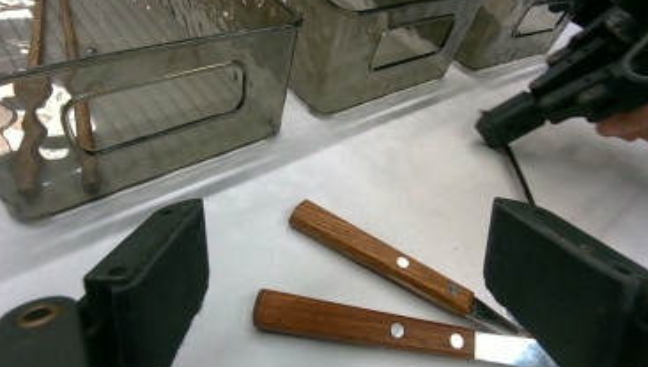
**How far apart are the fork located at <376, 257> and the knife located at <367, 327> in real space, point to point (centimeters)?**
Straight line: 3.6cm.

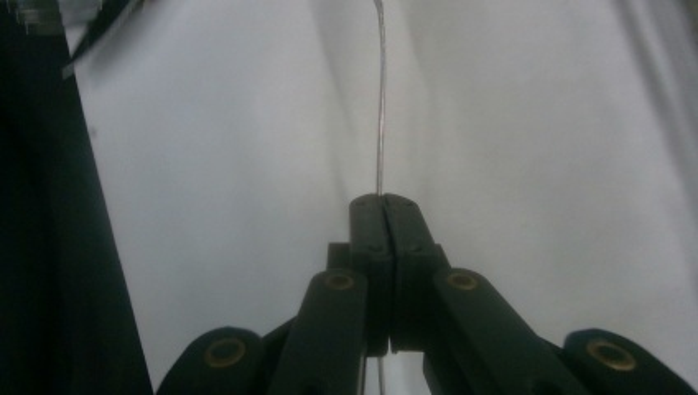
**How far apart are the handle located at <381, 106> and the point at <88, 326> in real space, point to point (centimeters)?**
Straight line: 14.3cm.

